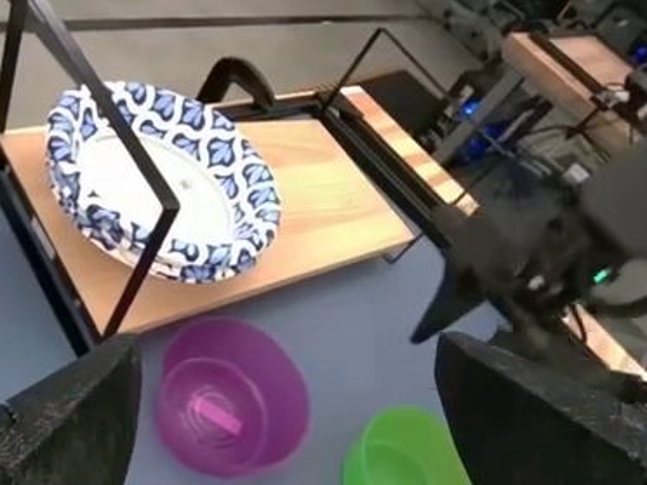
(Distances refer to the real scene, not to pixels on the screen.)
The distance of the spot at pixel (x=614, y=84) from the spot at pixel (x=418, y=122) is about 90 centimeters.
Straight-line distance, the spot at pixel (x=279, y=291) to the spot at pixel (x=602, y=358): 45 centimeters.
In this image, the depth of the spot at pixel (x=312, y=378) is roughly 51 centimeters.
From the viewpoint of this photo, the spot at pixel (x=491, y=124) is 263 centimeters away.
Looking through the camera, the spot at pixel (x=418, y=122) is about 282 centimeters away.
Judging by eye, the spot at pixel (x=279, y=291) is 56 centimeters from the camera.
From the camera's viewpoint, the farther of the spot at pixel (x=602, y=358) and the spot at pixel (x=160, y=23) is the spot at pixel (x=160, y=23).
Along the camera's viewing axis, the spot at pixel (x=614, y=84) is 211 centimeters out.
